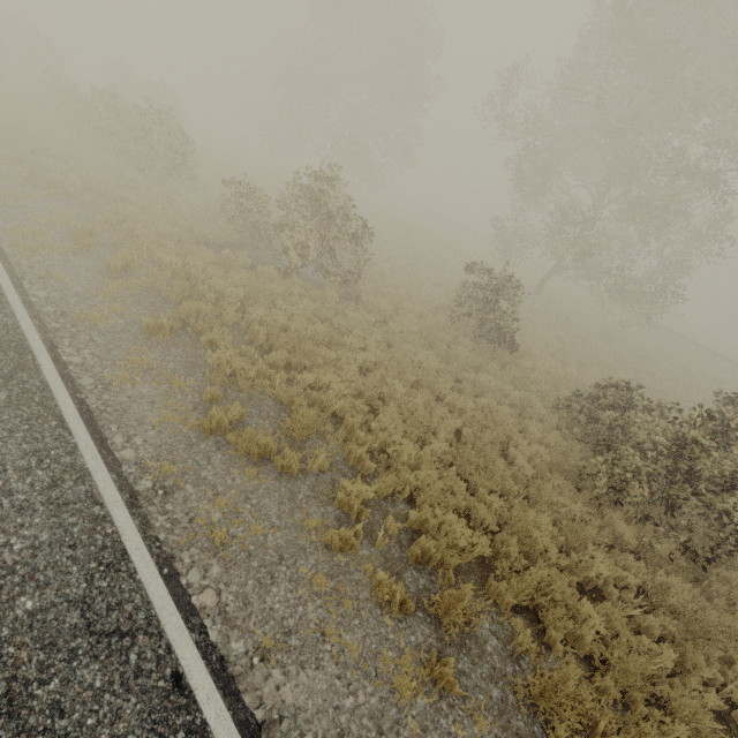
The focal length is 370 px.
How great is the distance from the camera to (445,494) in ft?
22.4

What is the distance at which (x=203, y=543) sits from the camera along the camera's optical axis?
4.53 metres

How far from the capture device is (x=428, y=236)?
29.1 meters

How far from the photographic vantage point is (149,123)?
53.6 feet

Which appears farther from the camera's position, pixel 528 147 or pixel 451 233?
pixel 451 233

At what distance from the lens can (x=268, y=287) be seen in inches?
411

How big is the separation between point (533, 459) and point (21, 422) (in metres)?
9.42

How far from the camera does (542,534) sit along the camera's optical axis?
6453 millimetres

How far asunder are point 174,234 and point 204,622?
12.0 m

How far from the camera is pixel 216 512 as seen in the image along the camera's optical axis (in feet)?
16.1

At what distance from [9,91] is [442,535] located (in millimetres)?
31918

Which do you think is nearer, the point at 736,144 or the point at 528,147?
the point at 736,144

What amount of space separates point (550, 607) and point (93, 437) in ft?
22.8

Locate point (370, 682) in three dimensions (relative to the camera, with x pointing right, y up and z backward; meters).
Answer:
(0.02, -3.36, -3.96)

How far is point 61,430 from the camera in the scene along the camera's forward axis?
492cm

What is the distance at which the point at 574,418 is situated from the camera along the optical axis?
1053 centimetres

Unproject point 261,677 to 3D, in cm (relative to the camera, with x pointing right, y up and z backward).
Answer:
(-107, -306, -366)

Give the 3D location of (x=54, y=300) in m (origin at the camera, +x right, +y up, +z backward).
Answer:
(-6.26, 1.37, -7.35)

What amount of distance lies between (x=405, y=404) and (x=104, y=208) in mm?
12026

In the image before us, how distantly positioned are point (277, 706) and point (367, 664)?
0.97 meters

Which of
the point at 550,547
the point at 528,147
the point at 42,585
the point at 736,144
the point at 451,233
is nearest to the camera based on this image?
the point at 42,585

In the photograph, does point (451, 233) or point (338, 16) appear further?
point (451, 233)

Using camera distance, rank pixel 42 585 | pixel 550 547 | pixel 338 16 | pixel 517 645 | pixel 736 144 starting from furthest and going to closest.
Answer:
1. pixel 338 16
2. pixel 736 144
3. pixel 550 547
4. pixel 517 645
5. pixel 42 585
